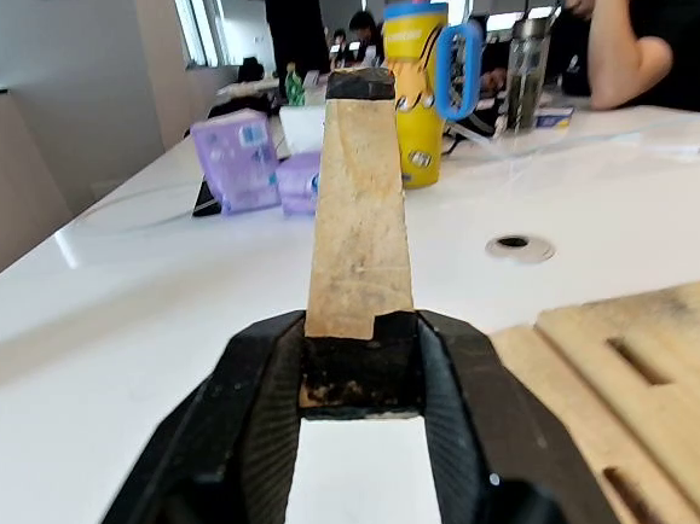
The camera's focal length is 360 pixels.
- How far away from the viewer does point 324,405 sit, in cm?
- About 8.5 centimeters.
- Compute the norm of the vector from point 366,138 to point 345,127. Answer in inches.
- Around 0.4 inches, point to point.
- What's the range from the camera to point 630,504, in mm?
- Somewhere near 128 millimeters.
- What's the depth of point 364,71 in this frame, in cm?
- Depth: 15.8 centimeters.
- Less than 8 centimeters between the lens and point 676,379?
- No.
